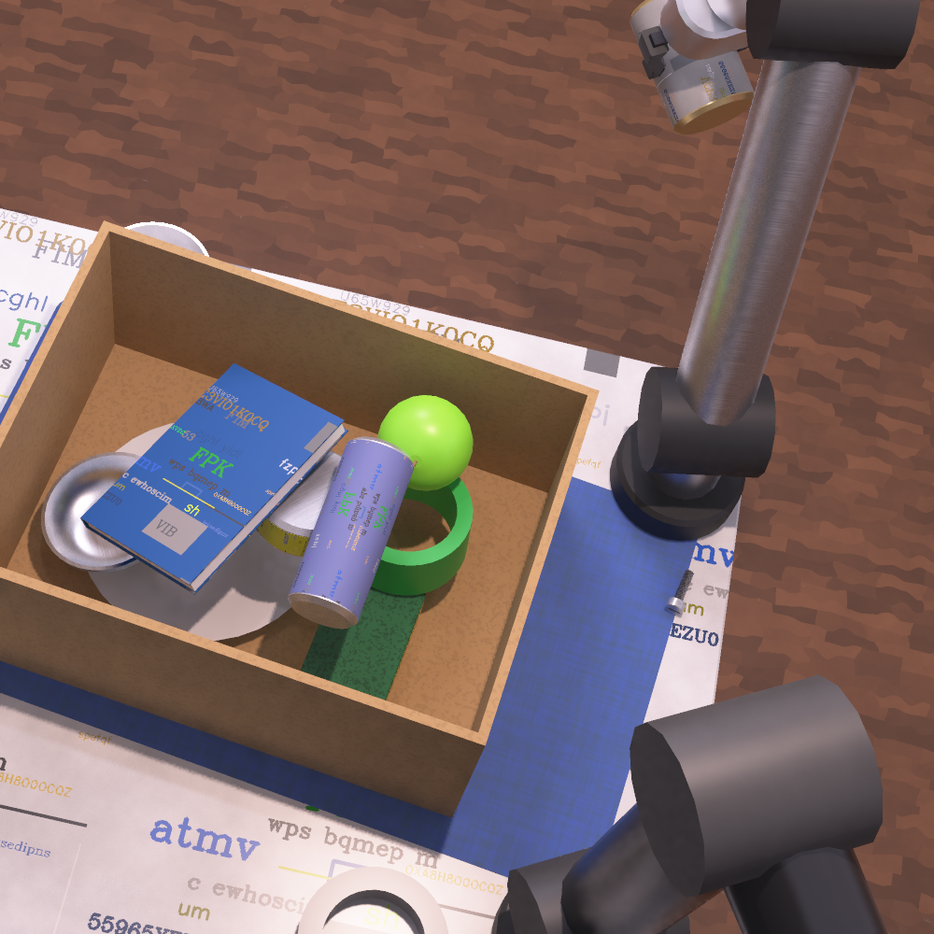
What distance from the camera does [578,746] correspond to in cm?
146.0

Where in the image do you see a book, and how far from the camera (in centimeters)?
[214,476], 137.8 centimeters

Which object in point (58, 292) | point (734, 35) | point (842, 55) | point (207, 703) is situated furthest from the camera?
point (58, 292)

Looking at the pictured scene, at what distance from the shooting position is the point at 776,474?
2.502m

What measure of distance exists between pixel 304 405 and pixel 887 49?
0.496 meters

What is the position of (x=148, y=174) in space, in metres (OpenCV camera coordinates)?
(-0.443, -0.407, 2.581)

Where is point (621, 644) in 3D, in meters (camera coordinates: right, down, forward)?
(0.125, 0.144, 1.505)

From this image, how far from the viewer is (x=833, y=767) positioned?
3.059 feet

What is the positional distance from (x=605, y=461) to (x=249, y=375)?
328 millimetres

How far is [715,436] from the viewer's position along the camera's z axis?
144.4 cm

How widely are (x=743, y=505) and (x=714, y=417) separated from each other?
3.459 ft

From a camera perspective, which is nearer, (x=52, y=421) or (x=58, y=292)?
(x=52, y=421)

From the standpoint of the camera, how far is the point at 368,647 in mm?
1429

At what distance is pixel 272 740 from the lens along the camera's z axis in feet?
4.565

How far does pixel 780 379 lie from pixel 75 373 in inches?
52.63

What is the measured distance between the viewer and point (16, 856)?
4.461ft

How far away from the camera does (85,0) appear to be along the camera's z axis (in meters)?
2.704

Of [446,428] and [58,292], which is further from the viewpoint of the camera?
[58,292]
